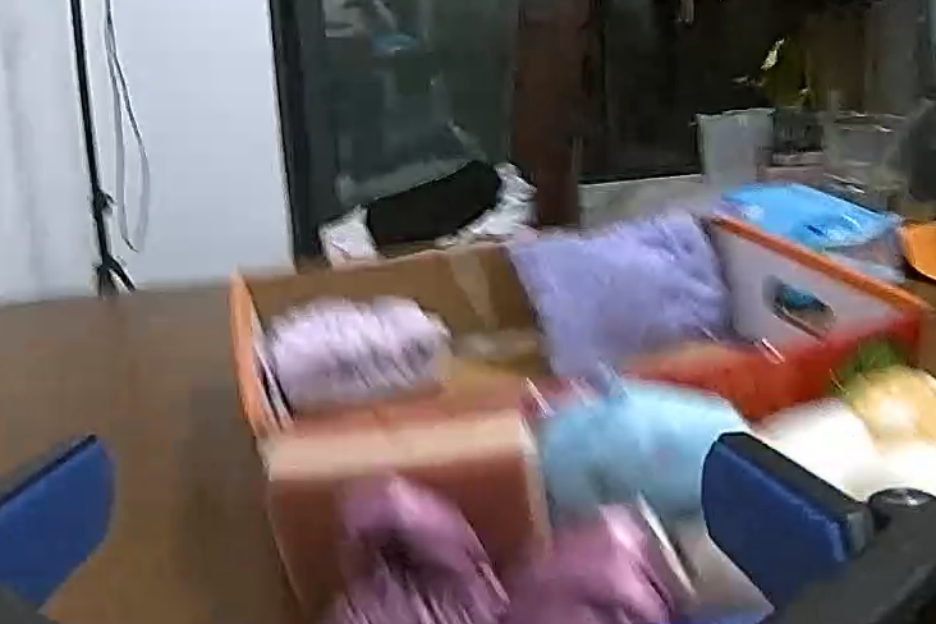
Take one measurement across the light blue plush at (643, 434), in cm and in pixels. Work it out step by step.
True span ≈ 4.3 cm
Edge pixels: (643, 382), (644, 500)
Span in pixels = √((644 - 643)² + (500 - 382)²) = 118 px
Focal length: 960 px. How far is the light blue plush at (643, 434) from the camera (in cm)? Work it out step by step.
Depth = focal length · true span / span in pixels = 960 · 4.3 / 118 = 35.0 cm
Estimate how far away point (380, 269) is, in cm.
58.4
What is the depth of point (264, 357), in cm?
51.4
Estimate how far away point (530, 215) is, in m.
1.810
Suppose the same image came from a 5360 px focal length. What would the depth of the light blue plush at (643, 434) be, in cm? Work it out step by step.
Depth = focal length · true span / span in pixels = 5360 · 4.3 / 118 = 195.3 cm
